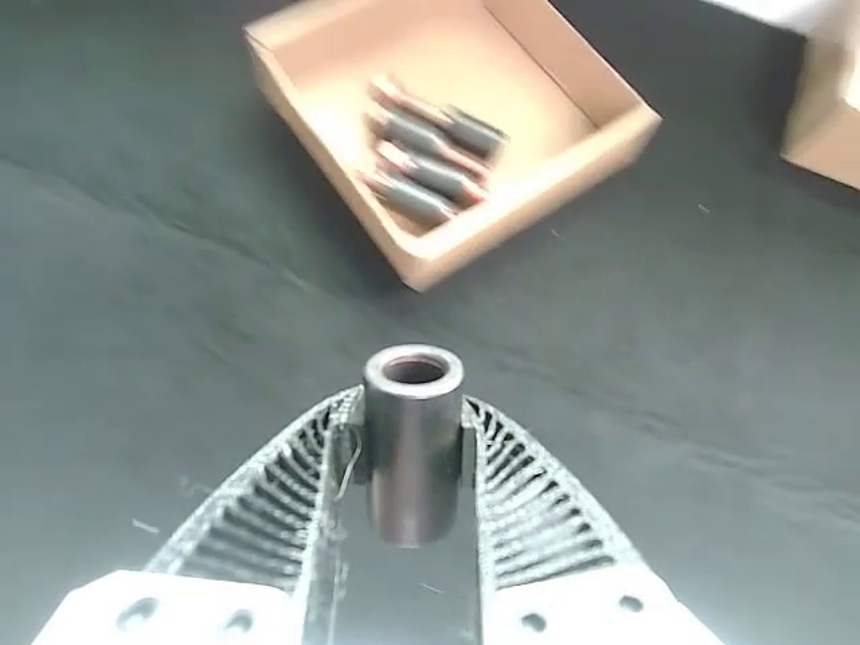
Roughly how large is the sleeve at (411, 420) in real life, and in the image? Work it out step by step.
Physical size ≈ 4.4 cm
Edges: (410, 547), (413, 344)
Apparent size = √((413 - 410)² + (547 - 344)²) = 203 px
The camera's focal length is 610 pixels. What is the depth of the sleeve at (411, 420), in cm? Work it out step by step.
Distance = focal length × physical size / apparent size = 610 × 4.4 / 203 = 13.2 cm
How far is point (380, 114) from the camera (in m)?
0.388
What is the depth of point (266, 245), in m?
0.351
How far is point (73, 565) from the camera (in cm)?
27.6
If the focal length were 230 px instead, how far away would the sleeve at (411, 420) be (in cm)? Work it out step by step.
Distance = focal length × physical size / apparent size = 230 × 4.4 / 203 = 5.0 cm
